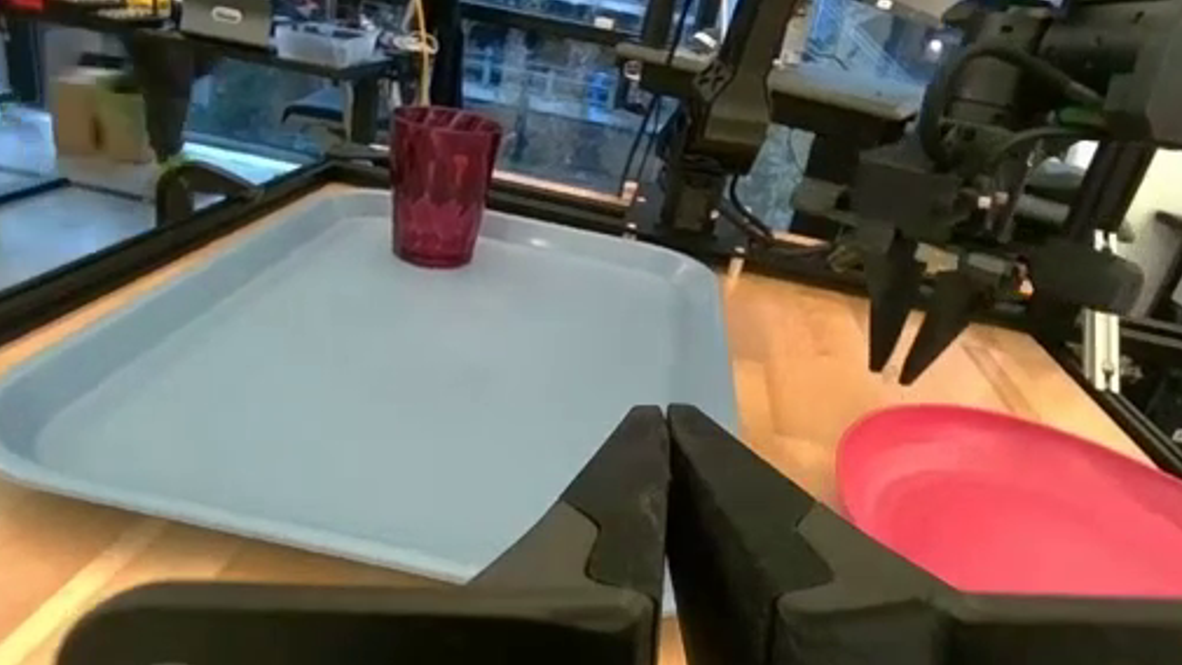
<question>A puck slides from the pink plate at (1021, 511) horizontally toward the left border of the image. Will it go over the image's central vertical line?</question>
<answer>yes</answer>
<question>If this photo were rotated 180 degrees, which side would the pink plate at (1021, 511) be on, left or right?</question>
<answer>left</answer>
